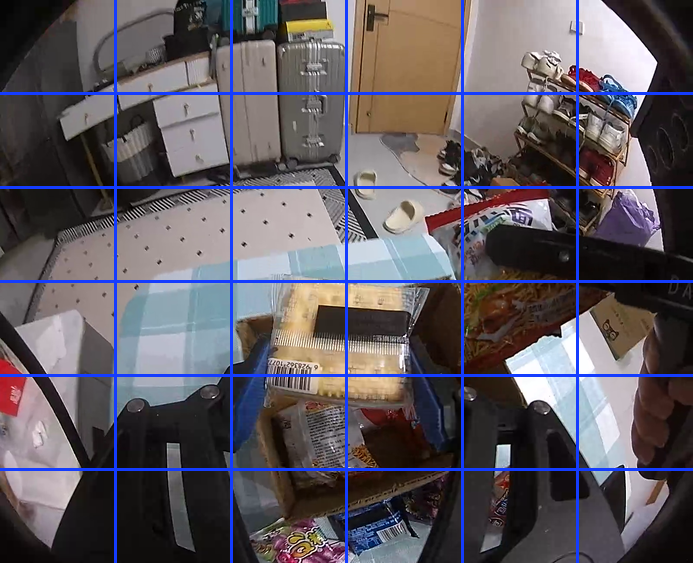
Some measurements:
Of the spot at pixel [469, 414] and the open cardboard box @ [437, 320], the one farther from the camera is the open cardboard box @ [437, 320].
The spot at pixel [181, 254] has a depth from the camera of 123.0 cm.
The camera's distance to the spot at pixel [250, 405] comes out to 7.6 cm.
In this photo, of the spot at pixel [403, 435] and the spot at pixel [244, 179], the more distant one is the spot at pixel [244, 179].
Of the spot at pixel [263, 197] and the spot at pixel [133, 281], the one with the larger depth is the spot at pixel [263, 197].
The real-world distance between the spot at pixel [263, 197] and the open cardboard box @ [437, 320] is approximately 149.7 cm.
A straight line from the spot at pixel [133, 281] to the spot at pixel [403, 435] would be 143.8 cm long.
